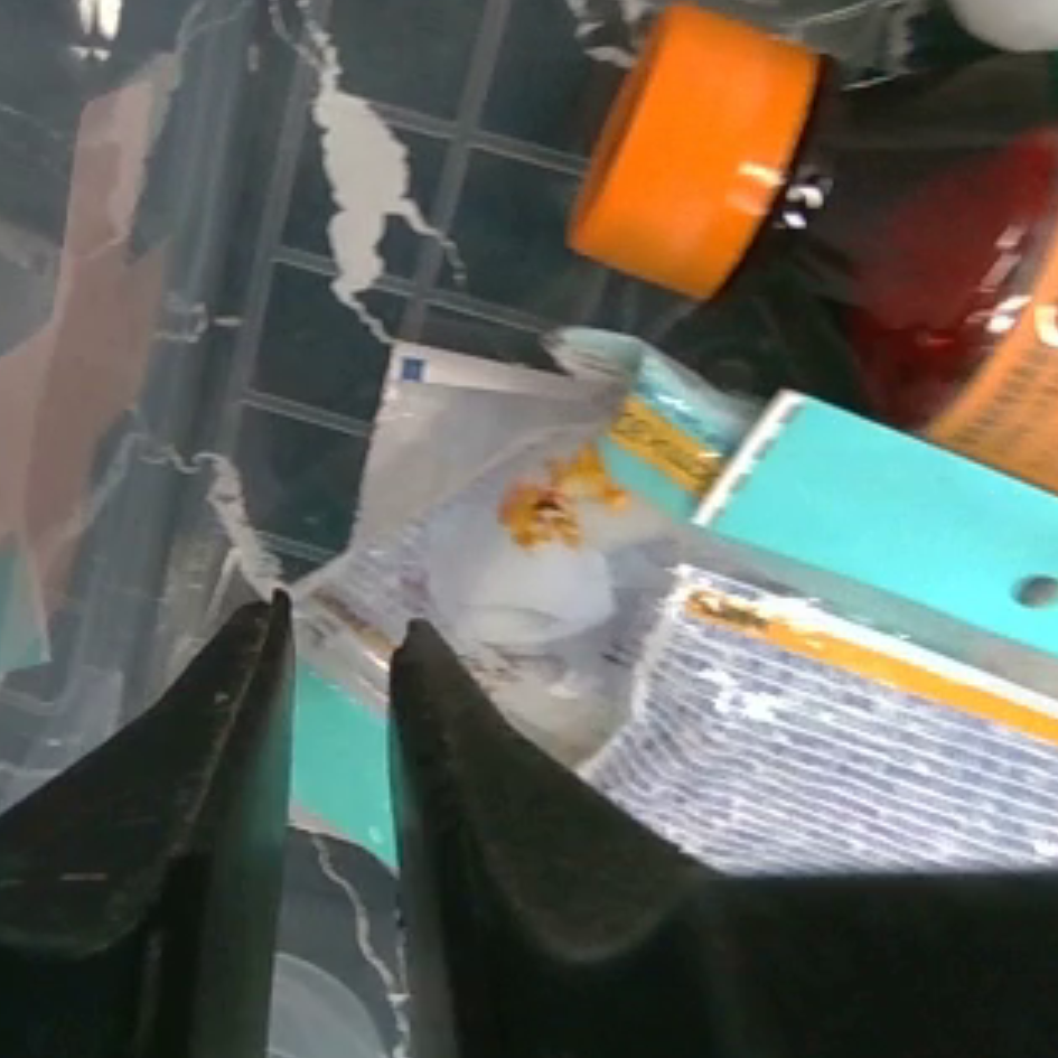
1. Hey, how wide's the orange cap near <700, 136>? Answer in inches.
0.7
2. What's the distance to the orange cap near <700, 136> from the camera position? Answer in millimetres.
132
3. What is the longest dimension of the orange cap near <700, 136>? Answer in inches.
1.1
